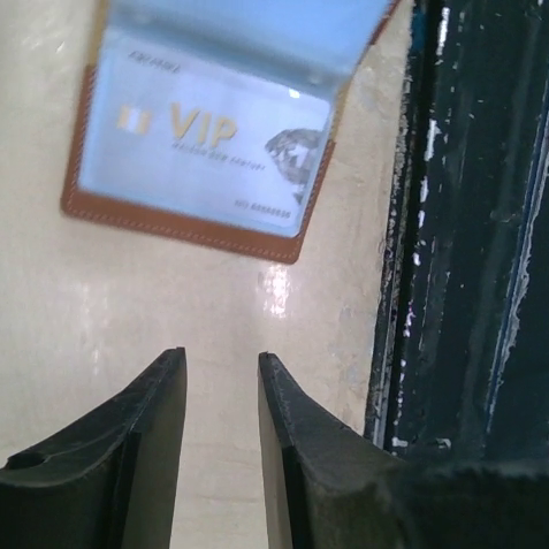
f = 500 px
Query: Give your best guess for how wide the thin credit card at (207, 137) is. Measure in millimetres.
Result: 59
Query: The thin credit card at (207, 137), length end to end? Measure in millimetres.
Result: 93
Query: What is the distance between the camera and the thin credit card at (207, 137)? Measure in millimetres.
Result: 195
